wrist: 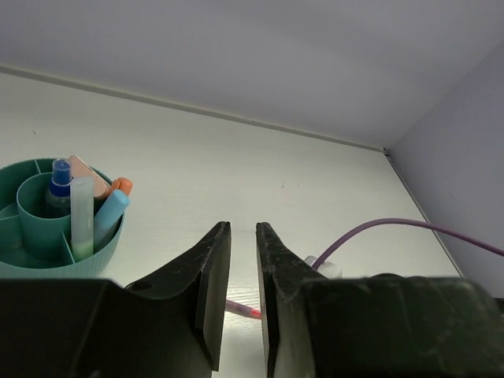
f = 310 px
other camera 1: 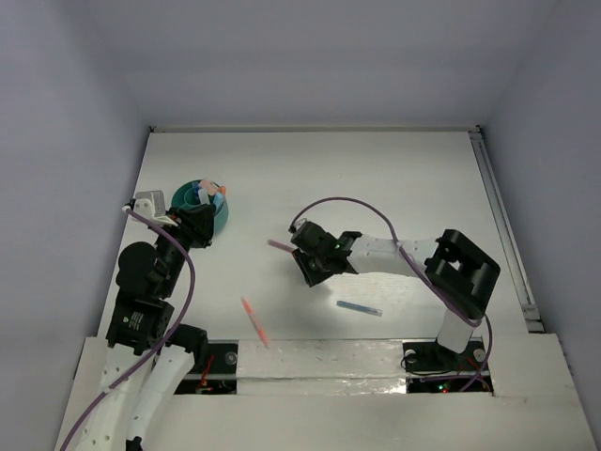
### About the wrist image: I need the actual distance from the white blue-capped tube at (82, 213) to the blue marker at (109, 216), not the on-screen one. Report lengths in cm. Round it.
3 centimeters

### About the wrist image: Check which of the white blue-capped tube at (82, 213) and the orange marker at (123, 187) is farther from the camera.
the orange marker

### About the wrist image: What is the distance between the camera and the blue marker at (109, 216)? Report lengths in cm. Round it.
34 centimeters

